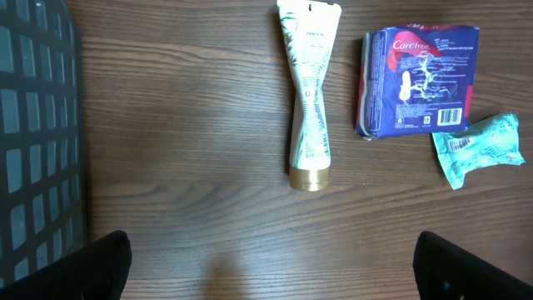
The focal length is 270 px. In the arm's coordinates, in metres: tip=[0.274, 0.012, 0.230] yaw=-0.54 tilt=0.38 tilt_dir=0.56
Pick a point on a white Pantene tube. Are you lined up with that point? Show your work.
White Pantene tube: pixel (308, 17)
Where the gripper would land: (231, 156)
Gap right in the image ≈ 0.080 m
Gap up in the image ≈ 0.153 m
Image right, in the arm's axes = (cos(yaw), sin(yaw)) = (cos(-0.54), sin(-0.54)) = (0.858, -0.514)
Image up, in the arm's axes = (-sin(yaw), cos(yaw)) = (0.514, 0.858)
Move = gap right × image right + gap up × image up = 0.080 × (0.858, -0.514) + 0.153 × (0.514, 0.858) = (0.147, 0.090) m
Target = tip + move = (0.274, 0.012) + (0.147, 0.090) = (0.421, 0.102) m
Length of the move = √(0.147² + 0.090²) = 0.172 m
Lined up (within 0.02 m)? 0.172 ≥ 0.02, so no
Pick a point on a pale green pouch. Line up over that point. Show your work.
Pale green pouch: pixel (478, 148)
Where the gripper would land: (231, 156)
Gap right in the image ≈ 0.325 m
Gap up in the image ≈ 0.008 m
Image right, in the arm's axes = (cos(yaw), sin(yaw)) = (cos(-0.54), sin(-0.54)) = (0.858, -0.514)
Image up, in the arm's axes = (-sin(yaw), cos(yaw)) = (0.514, 0.858)
Move = gap right × image right + gap up × image up = 0.325 × (0.858, -0.514) + 0.008 × (0.514, 0.858) = (0.283, -0.160) m
Target = tip + move = (0.274, 0.012) + (0.283, -0.160) = (0.557, -0.148) m
Length of the move = √(0.283² + (-0.160)²) = 0.325 m
Already lined up (within 0.02 m)? 0.325 ≥ 0.02, so no
